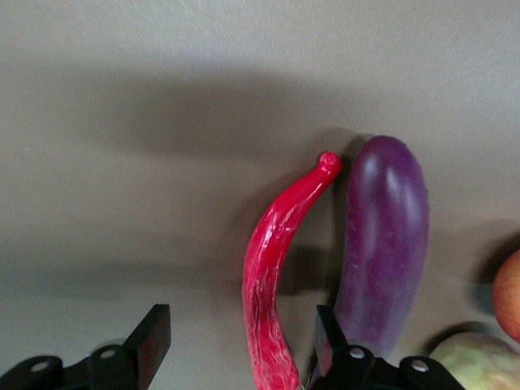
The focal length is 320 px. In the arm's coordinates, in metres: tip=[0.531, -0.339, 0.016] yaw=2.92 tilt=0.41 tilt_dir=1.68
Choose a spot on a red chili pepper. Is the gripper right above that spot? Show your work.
Red chili pepper: pixel (276, 275)
Where the gripper would land: (241, 307)
Gap right in the picture ≈ 0.019 m
Gap up in the picture ≈ 0.019 m
Picture right, in the arm's axes = (cos(yaw), sin(yaw)) = (cos(2.92), sin(2.92)) = (-0.976, 0.220)
Picture up, in the arm's axes = (-sin(yaw), cos(yaw)) = (-0.220, -0.976)
Move = gap right × picture right + gap up × picture up = 0.019 × (-0.976, 0.220) + 0.019 × (-0.220, -0.976) = (-0.023, -0.014) m
New position = tip + move = (0.531, -0.339) + (-0.023, -0.014) = (0.508, -0.353) m
Length of the move = √((-0.023)² + (-0.014)²) = 0.027 m
Lined up (within 0.02 m)? 0.027 ≥ 0.02, so no
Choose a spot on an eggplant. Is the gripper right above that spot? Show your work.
Eggplant: pixel (386, 243)
Where the gripper would land: (241, 307)
Gap right in the picture ≈ 0.071 m
Gap up in the picture ≈ 0.042 m
Picture right, in the arm's axes = (cos(yaw), sin(yaw)) = (cos(2.92), sin(2.92)) = (-0.976, 0.220)
Picture up, in the arm's axes = (-sin(yaw), cos(yaw)) = (-0.220, -0.976)
Move = gap right × picture right + gap up × picture up = 0.071 × (-0.976, 0.220) + 0.042 × (-0.220, -0.976) = (-0.079, -0.025) m
New position = tip + move = (0.531, -0.339) + (-0.079, -0.025) = (0.452, -0.364) m
Length of the move = √((-0.079)² + (-0.025)²) = 0.083 m
Lined up (within 0.02 m)? 0.083 ≥ 0.02, so no
